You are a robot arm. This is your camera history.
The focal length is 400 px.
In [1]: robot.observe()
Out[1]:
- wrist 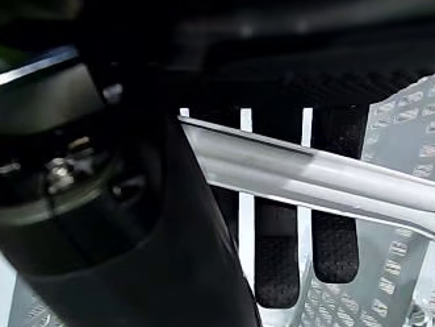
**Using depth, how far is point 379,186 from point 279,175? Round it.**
3 cm

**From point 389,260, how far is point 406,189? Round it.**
19 cm

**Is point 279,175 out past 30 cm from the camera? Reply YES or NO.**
NO

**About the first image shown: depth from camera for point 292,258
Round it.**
14 cm

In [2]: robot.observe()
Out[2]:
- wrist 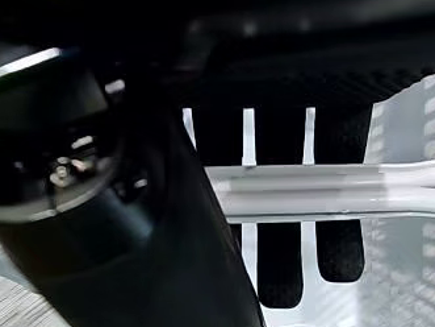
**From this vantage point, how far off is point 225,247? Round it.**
7 cm

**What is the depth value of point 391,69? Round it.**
6 cm

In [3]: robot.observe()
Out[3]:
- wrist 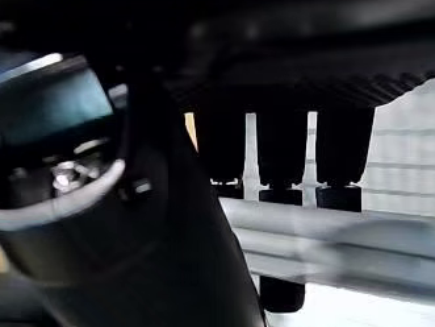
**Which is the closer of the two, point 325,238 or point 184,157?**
Point 184,157

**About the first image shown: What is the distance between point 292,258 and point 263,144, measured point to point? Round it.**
5 cm

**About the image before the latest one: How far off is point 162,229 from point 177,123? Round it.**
2 cm

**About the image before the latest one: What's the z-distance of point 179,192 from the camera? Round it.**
6 cm

